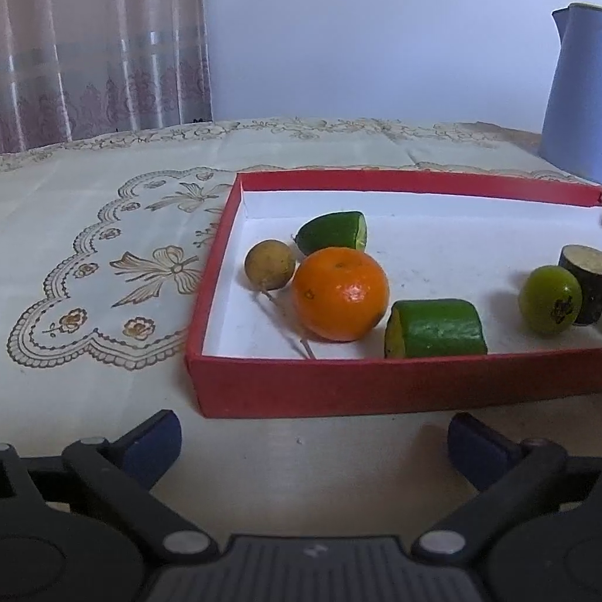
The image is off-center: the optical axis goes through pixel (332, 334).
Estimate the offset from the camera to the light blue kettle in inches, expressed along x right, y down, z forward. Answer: [13.6, -8.5, 16.5]
